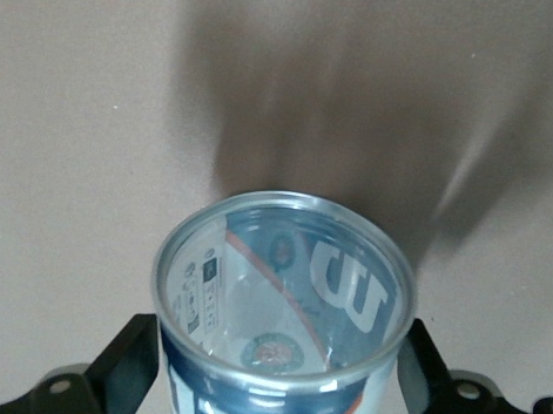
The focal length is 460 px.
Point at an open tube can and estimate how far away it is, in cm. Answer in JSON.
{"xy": [280, 330], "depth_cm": 17.1}
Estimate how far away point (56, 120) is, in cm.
16.5
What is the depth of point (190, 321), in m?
0.148
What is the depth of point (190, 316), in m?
0.148
